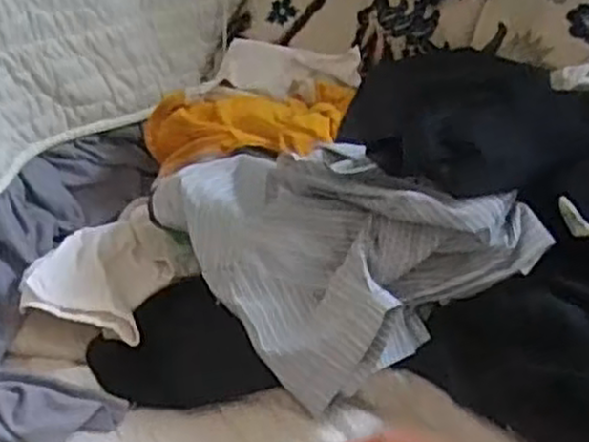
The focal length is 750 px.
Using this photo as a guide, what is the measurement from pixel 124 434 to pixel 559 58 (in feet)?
1.820

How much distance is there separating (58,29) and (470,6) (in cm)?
44.2

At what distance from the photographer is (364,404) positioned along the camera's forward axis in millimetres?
600

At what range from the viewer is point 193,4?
2.815ft

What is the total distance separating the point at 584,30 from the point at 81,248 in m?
0.544

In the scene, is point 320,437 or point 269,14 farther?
point 269,14

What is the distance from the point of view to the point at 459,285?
59.4 cm

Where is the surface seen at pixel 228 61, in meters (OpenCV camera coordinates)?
(-0.076, -0.184, 0.873)

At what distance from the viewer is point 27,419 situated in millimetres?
551

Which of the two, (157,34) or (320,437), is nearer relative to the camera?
(320,437)

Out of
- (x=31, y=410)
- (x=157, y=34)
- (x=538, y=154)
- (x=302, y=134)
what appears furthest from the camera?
(x=157, y=34)

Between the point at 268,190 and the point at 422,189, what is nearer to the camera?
the point at 422,189

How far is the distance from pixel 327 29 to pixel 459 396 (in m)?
0.485

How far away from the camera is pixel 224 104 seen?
0.782 metres

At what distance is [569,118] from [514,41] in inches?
7.58

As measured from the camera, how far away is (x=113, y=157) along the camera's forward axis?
805 millimetres

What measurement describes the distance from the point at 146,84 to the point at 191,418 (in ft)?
1.299

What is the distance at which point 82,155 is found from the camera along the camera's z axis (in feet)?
2.587

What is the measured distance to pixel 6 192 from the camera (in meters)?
0.700

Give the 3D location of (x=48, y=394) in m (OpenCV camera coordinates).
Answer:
(-0.183, 0.129, 0.561)

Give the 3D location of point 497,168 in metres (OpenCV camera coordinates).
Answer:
(0.166, -0.043, 0.612)

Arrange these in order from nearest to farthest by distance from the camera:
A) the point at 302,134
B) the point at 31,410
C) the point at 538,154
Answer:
the point at 31,410, the point at 538,154, the point at 302,134

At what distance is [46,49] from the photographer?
0.728 metres
